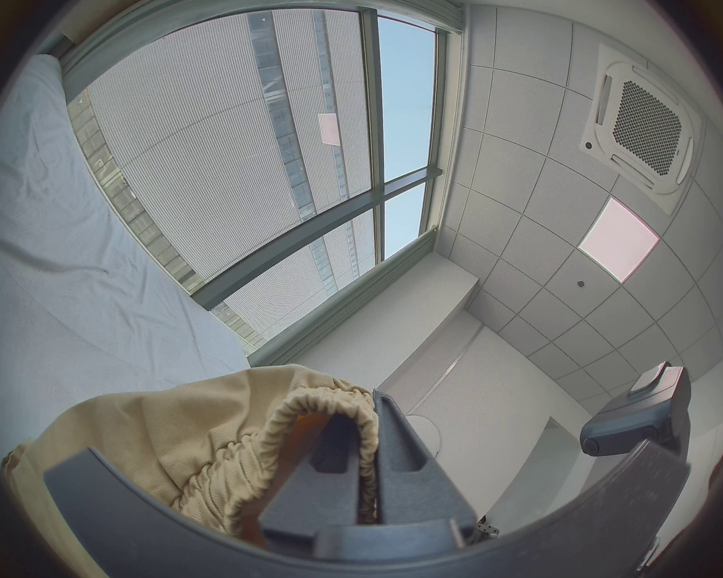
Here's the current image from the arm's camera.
Estimate depth: point (414, 337). Answer in m. Round it. Digits only.
2.1
Give me the depth of point (429, 279). Answer in m. Round it. Digits only.
2.5
Tell me the distance between point (533, 242) and point (519, 418). Answer in m. Round it. Digits only.
2.4
How far back from point (181, 223) is point (519, 418) along the optical axis (m)? Round it. Digits only.
1.2
Measure point (414, 337) to point (177, 270), straight line. Answer in m. Round it. Digits only.
2.1
Determine whether point (177, 270) is located at a distance greater than 0.4 metres from the camera.
yep
Quick one: depth of point (533, 242) (m)? Round it. Digits only.
1.6
Please tell me the depth of point (324, 235) as seen from the camera. Answer in m. Round it. Digits only.
1.5
